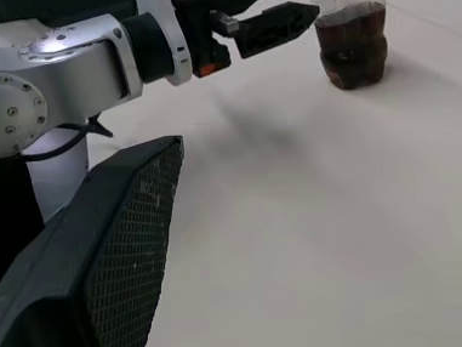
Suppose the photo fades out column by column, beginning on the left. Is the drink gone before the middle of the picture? no
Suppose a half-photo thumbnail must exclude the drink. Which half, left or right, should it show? left
